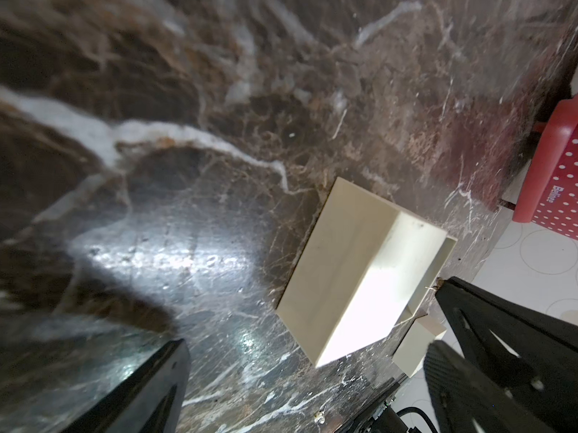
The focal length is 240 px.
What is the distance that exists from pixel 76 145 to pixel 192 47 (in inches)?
1.40

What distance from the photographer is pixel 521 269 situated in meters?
0.60

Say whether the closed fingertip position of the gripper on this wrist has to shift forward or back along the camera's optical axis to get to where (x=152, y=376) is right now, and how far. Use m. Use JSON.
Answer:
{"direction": "back", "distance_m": 0.018}

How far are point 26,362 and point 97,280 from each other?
0.03 metres

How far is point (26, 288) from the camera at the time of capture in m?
0.07

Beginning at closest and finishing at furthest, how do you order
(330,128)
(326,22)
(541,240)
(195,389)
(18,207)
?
(18,207) → (326,22) → (330,128) → (195,389) → (541,240)

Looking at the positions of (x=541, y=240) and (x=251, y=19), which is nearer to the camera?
(x=251, y=19)

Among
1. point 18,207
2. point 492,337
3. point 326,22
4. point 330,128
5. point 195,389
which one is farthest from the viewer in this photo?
point 492,337

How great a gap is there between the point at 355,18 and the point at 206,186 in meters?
0.08

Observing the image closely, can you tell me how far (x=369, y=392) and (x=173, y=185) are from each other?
0.49 meters

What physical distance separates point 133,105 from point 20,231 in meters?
0.04

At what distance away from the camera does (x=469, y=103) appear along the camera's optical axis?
0.553ft

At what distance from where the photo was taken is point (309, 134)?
9.8 cm

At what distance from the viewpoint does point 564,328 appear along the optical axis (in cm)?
12.6

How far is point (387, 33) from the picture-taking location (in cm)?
9.8

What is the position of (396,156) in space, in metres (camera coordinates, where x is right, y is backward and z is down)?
(0.065, -0.142, -0.034)

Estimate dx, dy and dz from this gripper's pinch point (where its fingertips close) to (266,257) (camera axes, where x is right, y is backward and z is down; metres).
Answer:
(-0.017, -0.019, -0.033)

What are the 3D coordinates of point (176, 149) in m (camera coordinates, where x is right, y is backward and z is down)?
(-0.032, -0.073, -0.018)

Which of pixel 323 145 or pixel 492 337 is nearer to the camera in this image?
pixel 323 145

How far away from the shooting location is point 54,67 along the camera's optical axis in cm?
5.3

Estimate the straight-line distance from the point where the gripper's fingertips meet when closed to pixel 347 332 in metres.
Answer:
0.03

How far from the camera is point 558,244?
1.826ft

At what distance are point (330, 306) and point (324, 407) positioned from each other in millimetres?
250

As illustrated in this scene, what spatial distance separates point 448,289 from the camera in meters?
0.16

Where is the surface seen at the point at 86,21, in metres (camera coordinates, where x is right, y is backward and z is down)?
(-0.041, -0.053, -0.038)

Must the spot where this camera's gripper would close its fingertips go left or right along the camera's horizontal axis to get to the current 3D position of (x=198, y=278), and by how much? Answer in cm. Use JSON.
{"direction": "left", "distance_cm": 4.1}

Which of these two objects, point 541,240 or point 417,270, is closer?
point 417,270
